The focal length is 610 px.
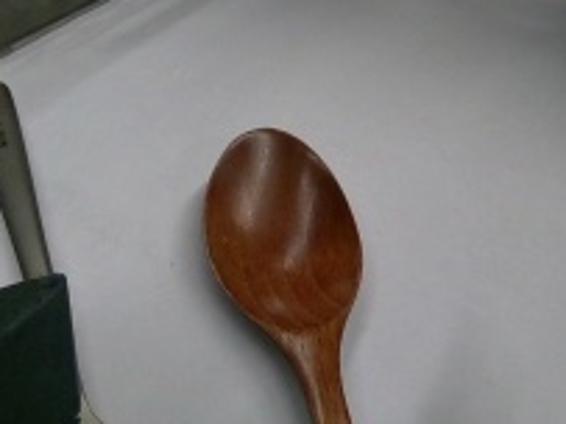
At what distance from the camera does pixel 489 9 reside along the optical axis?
30.0cm

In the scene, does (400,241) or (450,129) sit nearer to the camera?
(400,241)

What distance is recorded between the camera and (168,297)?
157 millimetres

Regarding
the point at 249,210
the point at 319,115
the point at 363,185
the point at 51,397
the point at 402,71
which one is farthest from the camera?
the point at 402,71

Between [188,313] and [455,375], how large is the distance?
0.070 m

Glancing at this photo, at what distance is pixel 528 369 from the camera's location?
0.502 feet

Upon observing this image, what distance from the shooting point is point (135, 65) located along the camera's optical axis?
0.229 m

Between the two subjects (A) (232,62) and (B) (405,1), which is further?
(B) (405,1)

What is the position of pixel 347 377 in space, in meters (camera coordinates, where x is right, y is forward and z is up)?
(0.016, 0.146, -0.041)

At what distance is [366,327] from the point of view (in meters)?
0.157

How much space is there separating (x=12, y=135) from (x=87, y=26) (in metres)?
0.073

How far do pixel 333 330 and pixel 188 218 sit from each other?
5.8cm

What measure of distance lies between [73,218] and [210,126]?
0.059m

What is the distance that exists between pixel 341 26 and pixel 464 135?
0.081 meters

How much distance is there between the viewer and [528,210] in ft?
0.647

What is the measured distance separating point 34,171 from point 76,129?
0.89 inches

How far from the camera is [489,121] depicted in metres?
0.231

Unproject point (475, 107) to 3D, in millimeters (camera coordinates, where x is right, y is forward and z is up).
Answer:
(76, 237, 41)

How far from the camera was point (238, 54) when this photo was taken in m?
0.243

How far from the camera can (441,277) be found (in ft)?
0.565

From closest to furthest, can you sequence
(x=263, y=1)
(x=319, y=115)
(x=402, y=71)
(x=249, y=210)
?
(x=249, y=210), (x=319, y=115), (x=402, y=71), (x=263, y=1)

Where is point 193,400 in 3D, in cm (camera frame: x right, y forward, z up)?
(-2.0, 13.7, -4.3)

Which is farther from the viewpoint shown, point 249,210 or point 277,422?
point 249,210
